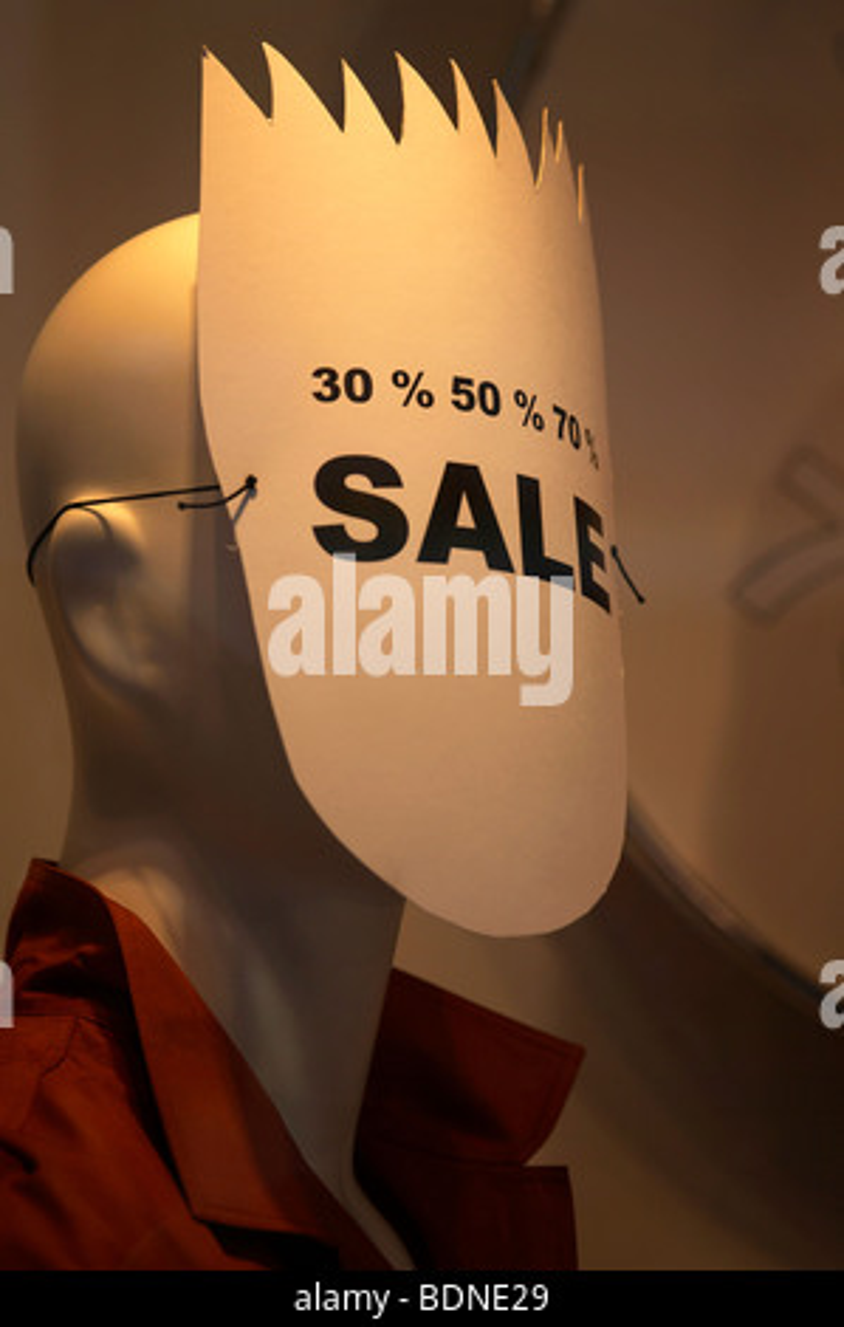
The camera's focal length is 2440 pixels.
[request] How far away does the white paper sign at column 419, row 484 sit from the point where this was shot? Tell me briefly.
[reply] Approximately 86.3 cm.
[request] How far away does the spot at pixel column 365, row 924 sit from the point where this was shot? Tell me briefly.
[reply] Approximately 94.0 cm.
[request] How far away does the spot at pixel column 275, row 255 sit from the point where this was shot? Tell me briefly.
[reply] Approximately 87.8 cm.
[request] How far away does the spot at pixel column 551, row 727 sit from the point where this was shot? Tell me briefly.
[reply] Approximately 87.2 cm.
[request] How far away does the spot at pixel column 207, row 597 sit from the point where this was shot? Tell me briefly.
[reply] Approximately 90.5 cm.
